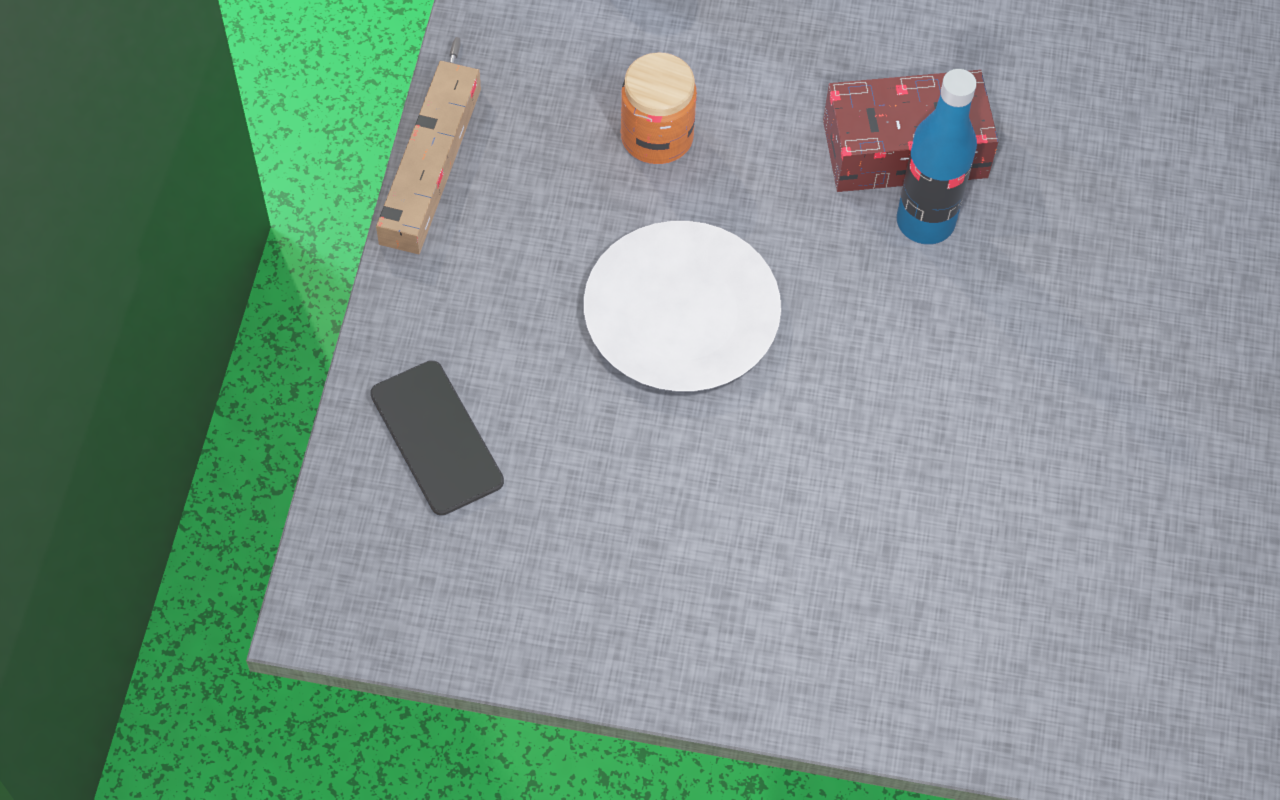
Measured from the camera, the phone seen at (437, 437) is two hundred twelve centimetres away.
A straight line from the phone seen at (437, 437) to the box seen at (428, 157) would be thirty centimetres long.
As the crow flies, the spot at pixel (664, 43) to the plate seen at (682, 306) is thirty-two centimetres.
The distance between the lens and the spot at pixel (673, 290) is two hundred twenty-one centimetres.
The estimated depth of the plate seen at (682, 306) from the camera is two hundred twenty centimetres.
